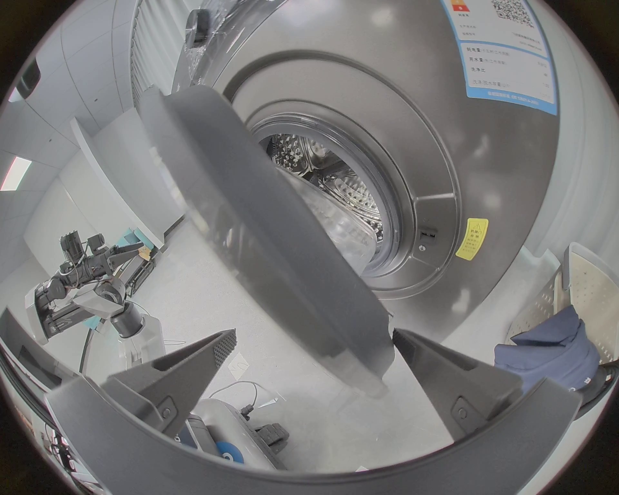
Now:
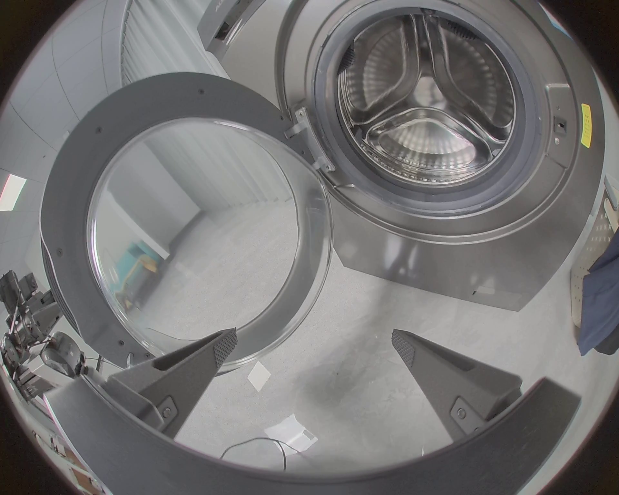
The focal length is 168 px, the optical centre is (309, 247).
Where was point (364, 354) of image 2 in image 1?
[296, 355]
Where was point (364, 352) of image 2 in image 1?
[296, 354]
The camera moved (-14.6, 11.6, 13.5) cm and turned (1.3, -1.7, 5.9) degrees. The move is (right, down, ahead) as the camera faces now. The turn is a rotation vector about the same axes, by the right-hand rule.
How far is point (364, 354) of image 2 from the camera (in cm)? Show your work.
Same point in image 1: (296, 355)
Lens distortion: too large to triangulate
Estimated depth ≈ 41.6 cm
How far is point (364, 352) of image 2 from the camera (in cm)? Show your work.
Same point in image 1: (296, 354)
Lens distortion: too large to triangulate
Estimated depth ≈ 42.0 cm
